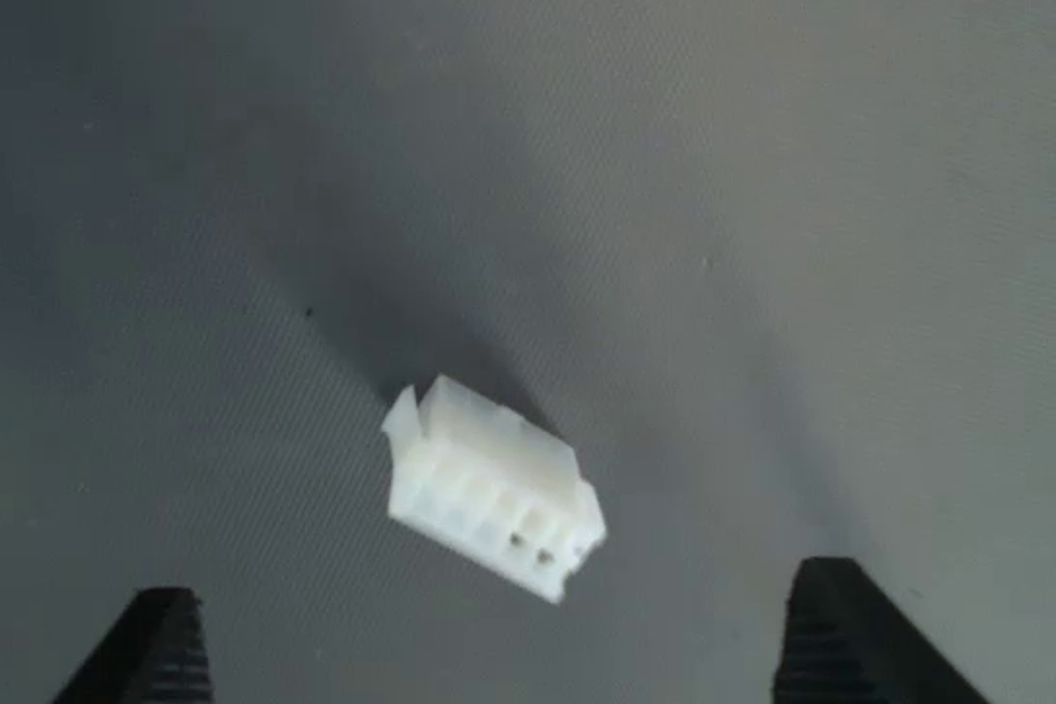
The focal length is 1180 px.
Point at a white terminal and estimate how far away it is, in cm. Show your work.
Location: (494, 487)
Edge pixels: (382, 426), (601, 544)
Apparent size = √((601 − 382)² + (544 − 426)²) = 249 px
True size ≈ 3.2 cm
Distance = focal length × true size / apparent size = 1180 × 3.2 / 249 = 15.2 cm
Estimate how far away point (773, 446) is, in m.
0.167
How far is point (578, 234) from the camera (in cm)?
15.6
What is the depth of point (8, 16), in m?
0.148
